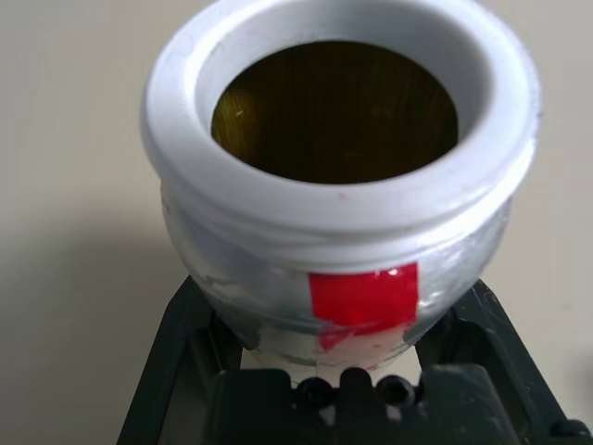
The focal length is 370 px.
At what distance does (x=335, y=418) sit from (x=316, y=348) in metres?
0.013

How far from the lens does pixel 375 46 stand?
0.074 m

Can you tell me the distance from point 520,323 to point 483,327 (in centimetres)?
9.4

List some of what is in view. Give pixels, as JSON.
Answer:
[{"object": "bottle", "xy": [339, 185]}]

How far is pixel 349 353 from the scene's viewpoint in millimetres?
69

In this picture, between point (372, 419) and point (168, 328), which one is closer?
point (372, 419)

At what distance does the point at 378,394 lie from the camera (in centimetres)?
5.9

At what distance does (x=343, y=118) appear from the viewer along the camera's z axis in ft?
0.287

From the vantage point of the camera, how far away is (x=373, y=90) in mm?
81

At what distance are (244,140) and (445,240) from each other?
5.1cm

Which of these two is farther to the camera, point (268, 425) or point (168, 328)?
point (168, 328)

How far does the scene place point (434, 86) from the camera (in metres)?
0.071

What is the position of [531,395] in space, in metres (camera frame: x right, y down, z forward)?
(0.042, 0.031, 0.065)

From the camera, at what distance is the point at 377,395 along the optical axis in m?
0.059

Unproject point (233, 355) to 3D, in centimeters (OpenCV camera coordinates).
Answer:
(-1.6, 3.3, 9.1)

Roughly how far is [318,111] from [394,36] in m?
0.023

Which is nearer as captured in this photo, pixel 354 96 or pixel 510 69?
pixel 510 69

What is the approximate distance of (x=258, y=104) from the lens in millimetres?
80
